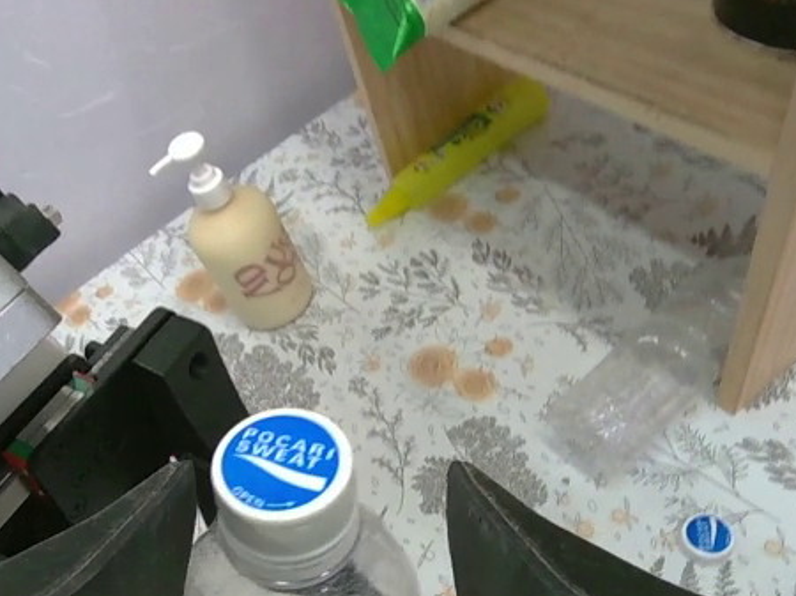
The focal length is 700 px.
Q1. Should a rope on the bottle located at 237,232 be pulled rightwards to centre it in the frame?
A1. yes

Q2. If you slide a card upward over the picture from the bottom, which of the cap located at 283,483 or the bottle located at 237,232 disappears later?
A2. the bottle

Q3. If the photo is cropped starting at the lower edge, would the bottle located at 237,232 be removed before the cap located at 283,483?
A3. no

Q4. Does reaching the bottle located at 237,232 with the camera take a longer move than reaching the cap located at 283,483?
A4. yes

